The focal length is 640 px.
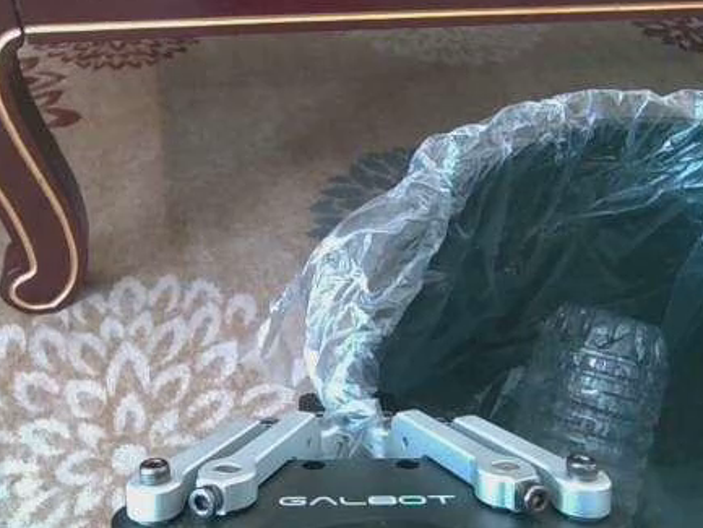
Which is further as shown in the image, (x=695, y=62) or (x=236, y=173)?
(x=695, y=62)

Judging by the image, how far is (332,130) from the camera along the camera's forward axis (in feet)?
3.20

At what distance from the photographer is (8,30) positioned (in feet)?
1.51

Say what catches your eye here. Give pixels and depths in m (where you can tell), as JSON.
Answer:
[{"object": "clear crushed bottle", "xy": [595, 379]}, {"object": "curved table leg", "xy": [36, 184], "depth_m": 0.565}]

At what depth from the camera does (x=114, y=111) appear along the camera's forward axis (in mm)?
955

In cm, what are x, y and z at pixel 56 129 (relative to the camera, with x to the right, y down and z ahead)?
(-43.1, -19.6, 90.8)

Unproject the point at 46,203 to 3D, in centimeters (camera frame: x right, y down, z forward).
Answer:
(-28.5, -5.6, 58.2)

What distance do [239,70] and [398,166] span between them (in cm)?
35.6

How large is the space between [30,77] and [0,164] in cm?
55.2

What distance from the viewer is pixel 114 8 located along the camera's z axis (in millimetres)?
472

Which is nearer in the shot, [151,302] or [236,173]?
[151,302]

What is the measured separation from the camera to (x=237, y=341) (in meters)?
0.67

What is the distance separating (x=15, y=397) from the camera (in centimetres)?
59.7

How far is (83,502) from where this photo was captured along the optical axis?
534mm

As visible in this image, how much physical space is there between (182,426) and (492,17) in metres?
0.47

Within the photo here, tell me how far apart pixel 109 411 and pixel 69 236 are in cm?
17.6

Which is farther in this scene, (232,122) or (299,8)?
(232,122)

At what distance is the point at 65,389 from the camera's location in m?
0.61
